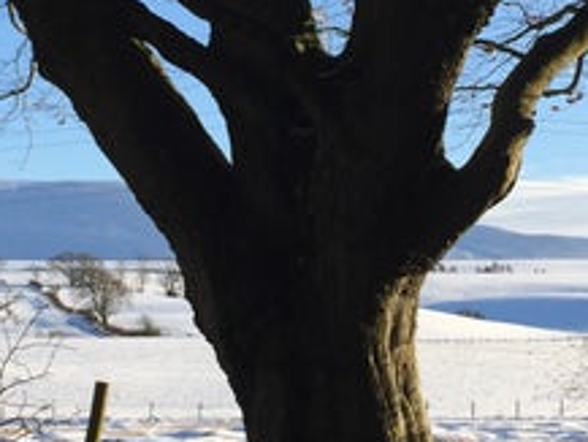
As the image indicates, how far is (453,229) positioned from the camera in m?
4.27

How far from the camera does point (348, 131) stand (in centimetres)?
414

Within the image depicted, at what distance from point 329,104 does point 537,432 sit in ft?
60.2

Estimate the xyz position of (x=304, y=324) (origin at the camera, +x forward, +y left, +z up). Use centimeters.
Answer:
(426, -3, -31)

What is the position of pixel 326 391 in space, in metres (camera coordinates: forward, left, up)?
(4.17, -0.10, -0.50)

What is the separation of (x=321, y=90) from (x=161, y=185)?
572mm

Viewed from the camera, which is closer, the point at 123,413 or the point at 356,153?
the point at 356,153

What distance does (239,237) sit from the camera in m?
4.35

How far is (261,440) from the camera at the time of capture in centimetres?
428

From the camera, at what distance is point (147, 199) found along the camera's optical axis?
443 cm

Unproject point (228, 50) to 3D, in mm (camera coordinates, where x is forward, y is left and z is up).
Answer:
(4400, 202, 534)

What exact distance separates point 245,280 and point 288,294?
5.5 inches

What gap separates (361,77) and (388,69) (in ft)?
0.33

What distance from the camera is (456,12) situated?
14.0 ft

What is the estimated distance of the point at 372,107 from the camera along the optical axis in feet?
13.7

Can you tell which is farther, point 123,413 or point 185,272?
point 123,413

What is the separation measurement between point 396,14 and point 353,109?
32 centimetres

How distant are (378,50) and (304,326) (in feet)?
2.83

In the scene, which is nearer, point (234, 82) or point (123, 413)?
point (234, 82)

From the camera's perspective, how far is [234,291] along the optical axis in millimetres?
4308

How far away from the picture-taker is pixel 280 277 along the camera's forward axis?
4.33 m
